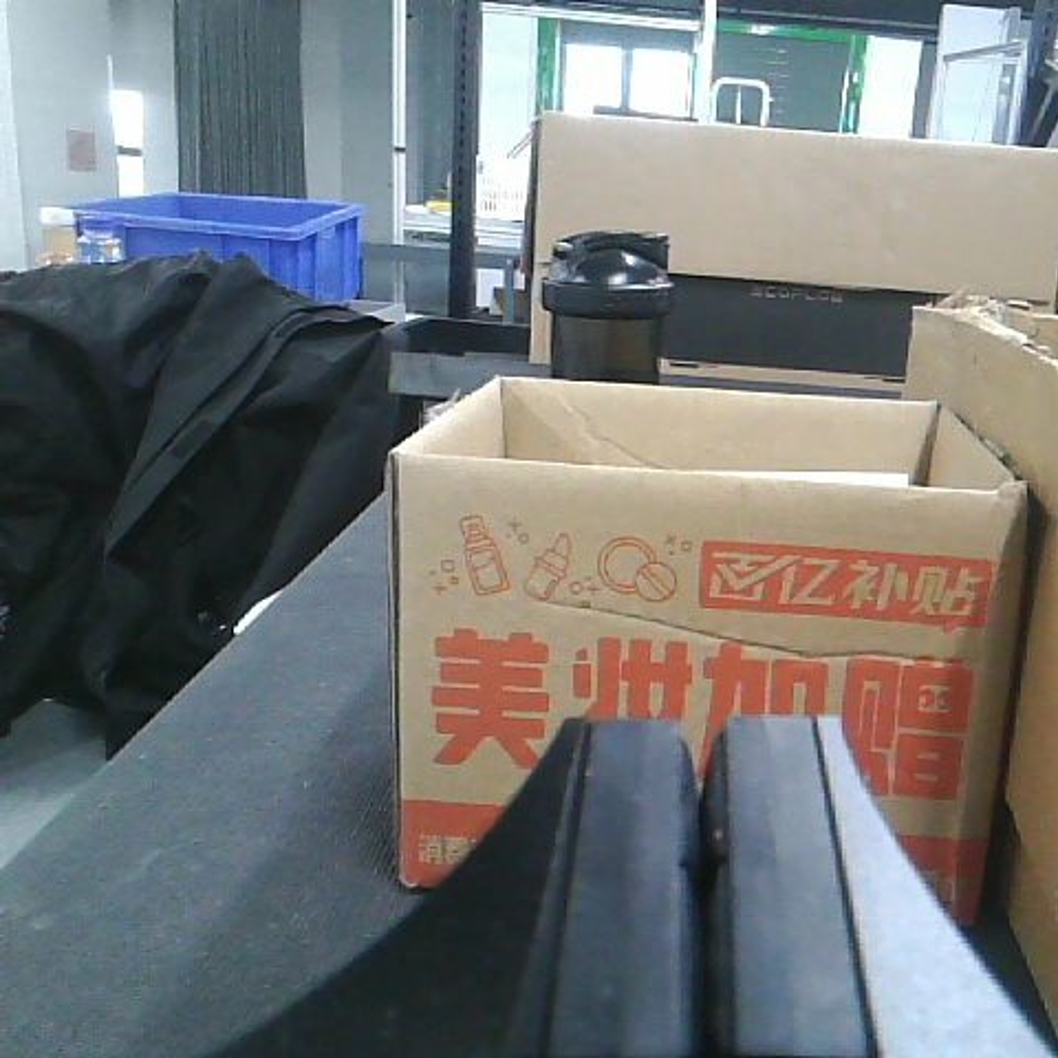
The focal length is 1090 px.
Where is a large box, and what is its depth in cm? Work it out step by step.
Location: (600, 556)
Edges: (396, 625), (1009, 664)
Size in pixels = sqrt((1009 - 396)**2 + (664 - 625)**2) = 614 px
Real size ~ 19.0 cm
Distance from the camera = focal length * real size / size in pixels = 1090 * 19.0 / 614 = 33.7 cm
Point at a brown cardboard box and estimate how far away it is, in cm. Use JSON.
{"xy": [757, 203], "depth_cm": 100.4}
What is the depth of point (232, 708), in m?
0.466
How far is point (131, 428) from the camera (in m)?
1.072
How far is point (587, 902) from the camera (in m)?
0.075
